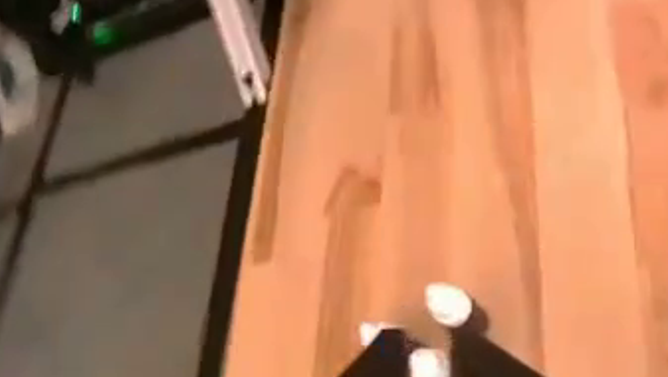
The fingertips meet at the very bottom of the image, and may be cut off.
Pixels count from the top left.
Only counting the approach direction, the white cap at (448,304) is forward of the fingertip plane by 16.1 cm.
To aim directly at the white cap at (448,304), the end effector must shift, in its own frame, down.
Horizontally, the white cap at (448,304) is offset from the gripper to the right.
